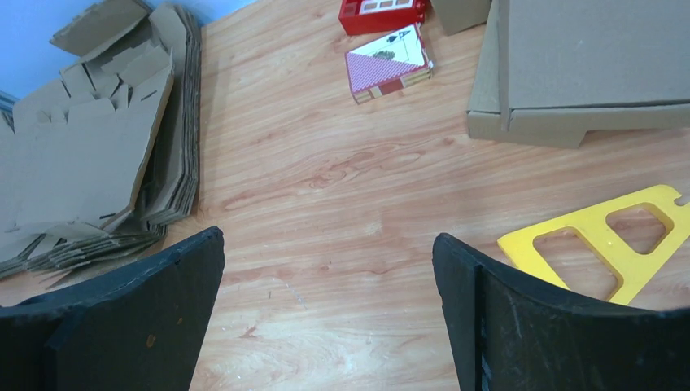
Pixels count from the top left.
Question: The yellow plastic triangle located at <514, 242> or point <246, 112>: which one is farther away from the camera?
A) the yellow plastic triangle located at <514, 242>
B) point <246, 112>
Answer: B) point <246, 112>

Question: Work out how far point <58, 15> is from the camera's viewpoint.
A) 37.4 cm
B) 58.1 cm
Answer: B) 58.1 cm

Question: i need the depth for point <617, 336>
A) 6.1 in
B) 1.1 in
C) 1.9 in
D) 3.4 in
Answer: C) 1.9 in

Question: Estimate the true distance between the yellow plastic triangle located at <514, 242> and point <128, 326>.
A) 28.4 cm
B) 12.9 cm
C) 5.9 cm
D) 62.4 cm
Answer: A) 28.4 cm

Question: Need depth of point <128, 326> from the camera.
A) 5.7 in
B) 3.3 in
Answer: B) 3.3 in

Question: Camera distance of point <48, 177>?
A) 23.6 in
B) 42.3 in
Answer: A) 23.6 in

